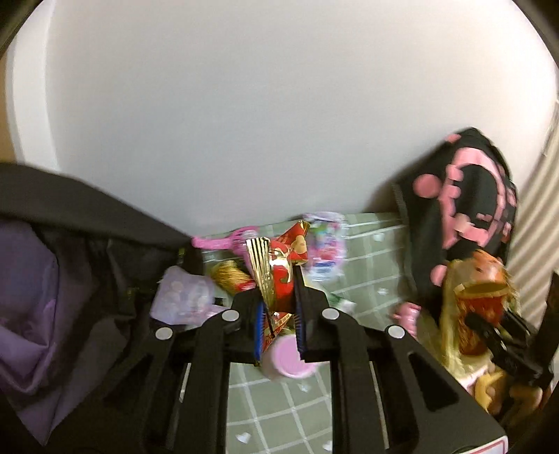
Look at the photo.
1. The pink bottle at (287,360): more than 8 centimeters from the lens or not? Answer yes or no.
yes
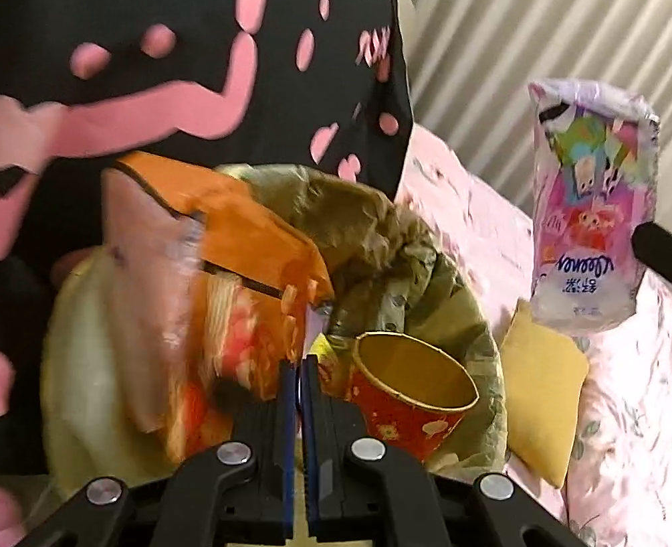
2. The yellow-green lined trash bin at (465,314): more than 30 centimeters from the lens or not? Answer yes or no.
no
